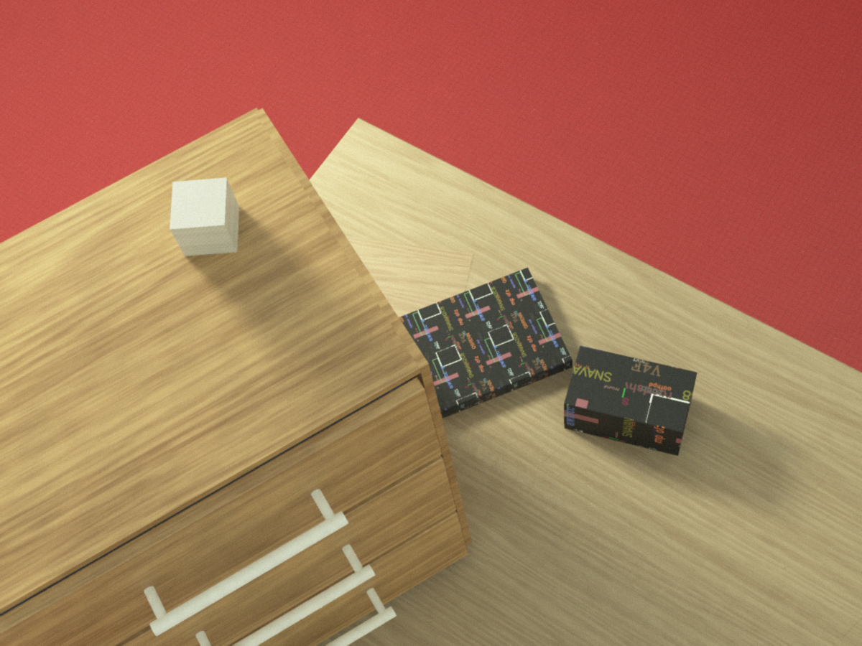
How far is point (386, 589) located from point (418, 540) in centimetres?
9.7

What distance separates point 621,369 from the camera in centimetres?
136.5

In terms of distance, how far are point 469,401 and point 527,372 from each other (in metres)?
0.07

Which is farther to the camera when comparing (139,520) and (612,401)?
(612,401)

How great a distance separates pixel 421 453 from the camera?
3.486 ft

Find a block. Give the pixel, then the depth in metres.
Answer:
[205, 217], 0.985 metres

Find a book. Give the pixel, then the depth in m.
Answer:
(488, 342), 1.450 m

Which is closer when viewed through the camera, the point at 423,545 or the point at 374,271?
the point at 423,545

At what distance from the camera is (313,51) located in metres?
2.46

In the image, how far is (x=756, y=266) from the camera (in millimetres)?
2171

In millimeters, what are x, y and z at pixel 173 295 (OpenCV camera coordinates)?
(-199, -21, 1007)

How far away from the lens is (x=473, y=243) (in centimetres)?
153.0

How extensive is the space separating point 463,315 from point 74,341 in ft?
1.85

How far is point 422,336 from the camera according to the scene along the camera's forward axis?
1461 millimetres

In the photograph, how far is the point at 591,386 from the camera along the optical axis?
1.36 m

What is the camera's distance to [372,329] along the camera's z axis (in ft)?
3.21

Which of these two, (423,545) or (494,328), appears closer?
(423,545)

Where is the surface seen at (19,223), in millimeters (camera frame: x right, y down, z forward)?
(-745, -180, 2353)

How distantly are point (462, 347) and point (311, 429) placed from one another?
0.52 m
